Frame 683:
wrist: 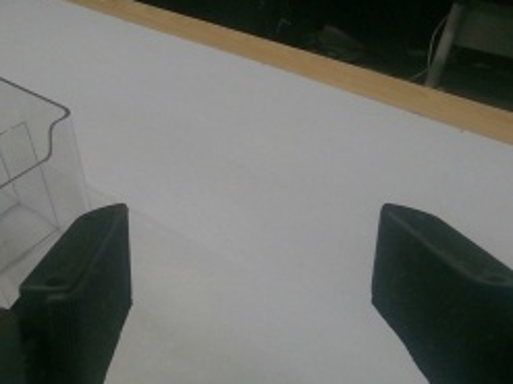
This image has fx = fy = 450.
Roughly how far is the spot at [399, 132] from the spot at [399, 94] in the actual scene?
0.10 metres
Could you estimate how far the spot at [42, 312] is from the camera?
0.06 metres
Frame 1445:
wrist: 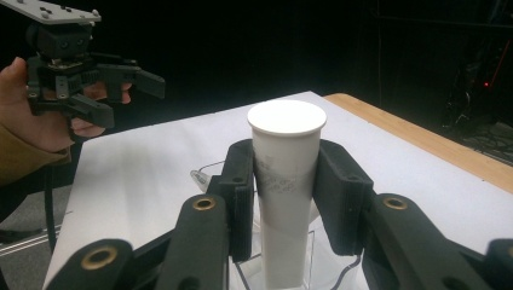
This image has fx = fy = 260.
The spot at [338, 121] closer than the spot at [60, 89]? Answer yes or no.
No
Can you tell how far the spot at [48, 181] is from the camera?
0.43 metres
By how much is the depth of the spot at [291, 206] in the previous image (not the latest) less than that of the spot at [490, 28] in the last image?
0.61 metres
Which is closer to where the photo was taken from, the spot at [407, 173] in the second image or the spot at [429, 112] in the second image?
The spot at [407, 173] in the second image
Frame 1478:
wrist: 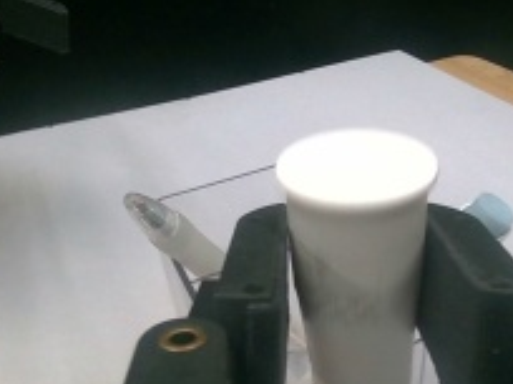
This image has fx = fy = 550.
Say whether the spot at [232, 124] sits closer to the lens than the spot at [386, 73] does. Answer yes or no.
Yes
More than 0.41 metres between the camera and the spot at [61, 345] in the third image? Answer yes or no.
No
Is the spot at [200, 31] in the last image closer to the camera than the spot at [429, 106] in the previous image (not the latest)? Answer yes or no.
Yes
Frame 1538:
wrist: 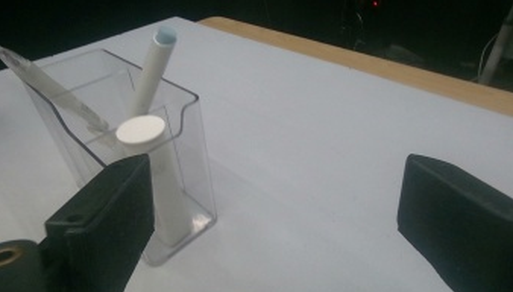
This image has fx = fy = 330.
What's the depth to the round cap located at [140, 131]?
0.18 metres
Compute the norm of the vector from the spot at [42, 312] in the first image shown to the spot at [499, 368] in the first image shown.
0.07 metres
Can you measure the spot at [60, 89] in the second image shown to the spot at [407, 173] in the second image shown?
0.42 metres
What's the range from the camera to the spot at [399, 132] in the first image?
0.40 metres
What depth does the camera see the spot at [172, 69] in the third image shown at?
0.84 metres
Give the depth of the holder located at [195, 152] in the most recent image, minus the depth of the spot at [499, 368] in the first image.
0.12 metres
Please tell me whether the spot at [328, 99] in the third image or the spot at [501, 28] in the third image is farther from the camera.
The spot at [501, 28] in the third image
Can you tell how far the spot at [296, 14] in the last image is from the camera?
1.68 metres
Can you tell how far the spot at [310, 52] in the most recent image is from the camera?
0.54 metres
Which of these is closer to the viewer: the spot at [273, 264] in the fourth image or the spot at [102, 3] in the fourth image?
The spot at [273, 264] in the fourth image
